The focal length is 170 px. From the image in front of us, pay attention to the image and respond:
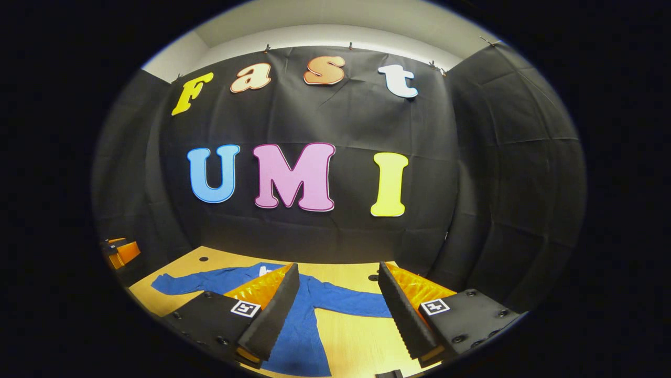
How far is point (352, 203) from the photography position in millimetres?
710

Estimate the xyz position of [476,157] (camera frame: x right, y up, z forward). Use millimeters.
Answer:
(721, 207, 627)

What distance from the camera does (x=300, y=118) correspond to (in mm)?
650

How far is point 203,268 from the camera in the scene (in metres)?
0.530

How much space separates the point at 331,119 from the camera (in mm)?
660

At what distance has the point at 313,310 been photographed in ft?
1.345

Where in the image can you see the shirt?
(299, 331)

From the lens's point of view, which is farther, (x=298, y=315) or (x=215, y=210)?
(x=215, y=210)

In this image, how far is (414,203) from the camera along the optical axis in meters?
0.740

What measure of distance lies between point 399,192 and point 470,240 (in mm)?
489

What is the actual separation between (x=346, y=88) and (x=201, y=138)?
775 millimetres

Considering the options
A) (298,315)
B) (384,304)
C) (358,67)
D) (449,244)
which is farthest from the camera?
(449,244)

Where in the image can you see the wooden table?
(356, 341)

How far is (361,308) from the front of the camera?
429mm

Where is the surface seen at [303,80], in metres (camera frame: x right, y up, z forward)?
(-0.159, 0.607, 0.620)

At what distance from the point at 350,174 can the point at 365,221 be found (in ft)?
0.816

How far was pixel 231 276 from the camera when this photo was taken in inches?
20.66

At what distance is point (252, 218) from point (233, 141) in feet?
1.384

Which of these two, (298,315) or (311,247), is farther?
(311,247)
